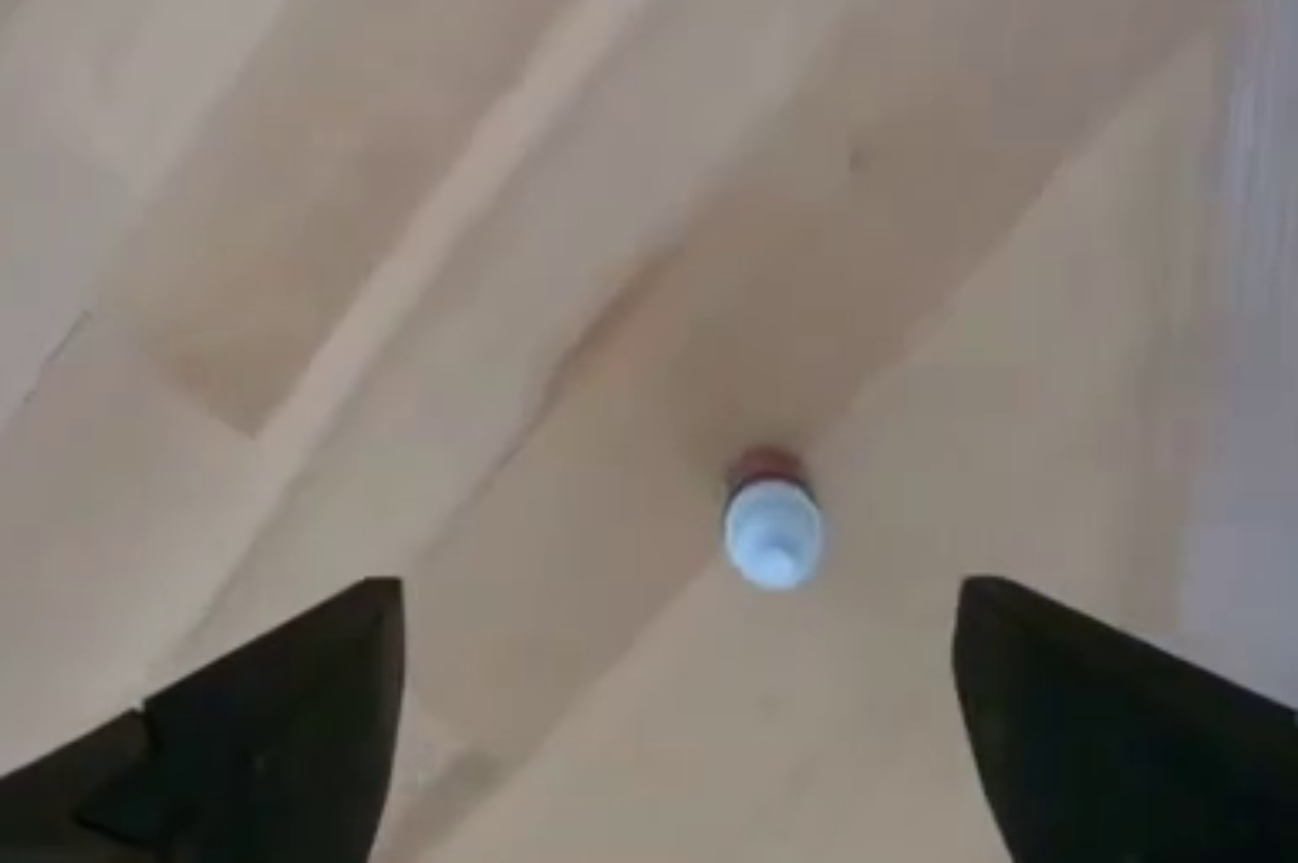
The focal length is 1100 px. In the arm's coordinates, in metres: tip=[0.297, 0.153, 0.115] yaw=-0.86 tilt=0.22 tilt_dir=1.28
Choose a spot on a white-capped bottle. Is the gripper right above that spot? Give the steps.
White-capped bottle: at (770, 530)
Spot straight below the gripper: (710, 434)
Error right in the image ~ 0.012 m
Error up in the image ~ -0.014 m
Image right, in the arm's axes = (cos(yaw), sin(yaw)) = (cos(-0.86), sin(-0.86)) = (0.652, -0.758)
Image up, in the arm's axes = (-sin(yaw), cos(yaw)) = (0.758, 0.652)
Move = error right * image right + error up * image up = 0.012 * (0.652, -0.758) + (-0.014) * (0.758, 0.652) = (-0.003, -0.018) m
Goal = tip + move = (0.297, 0.153) + (-0.003, -0.018) = (0.294, 0.135) m
Length of the move = sqrt((-0.003)**2 + (-0.018)**2) = 0.018 m
Lined up (within 0.02 m)? 0.018 < 0.02, so yes
